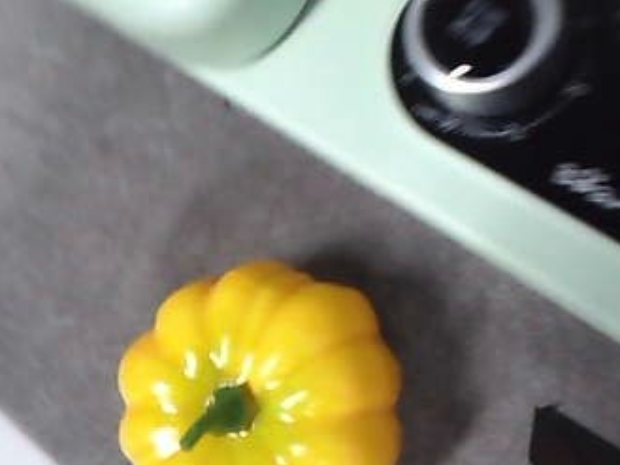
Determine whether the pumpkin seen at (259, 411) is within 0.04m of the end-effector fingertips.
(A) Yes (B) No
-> B
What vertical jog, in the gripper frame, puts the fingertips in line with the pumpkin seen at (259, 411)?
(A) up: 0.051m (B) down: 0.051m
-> B
